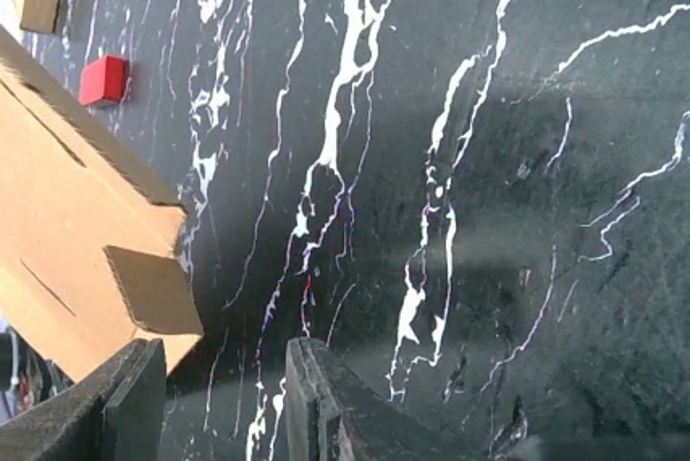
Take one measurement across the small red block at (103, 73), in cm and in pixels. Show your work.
True span ≈ 3.1 cm
Opposite edges: (103, 57), (103, 102)
Span in pixels = 102 - 57 = 45 px
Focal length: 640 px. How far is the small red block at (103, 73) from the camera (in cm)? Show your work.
Distance = focal length · true span / span in pixels = 640 · 3.1 / 45 = 44.1 cm
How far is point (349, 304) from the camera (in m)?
0.211
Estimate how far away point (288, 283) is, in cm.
24.4
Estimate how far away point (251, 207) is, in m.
0.270
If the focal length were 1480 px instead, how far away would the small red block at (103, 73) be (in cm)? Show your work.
Distance = focal length · true span / span in pixels = 1480 · 3.1 / 45 = 102.0 cm
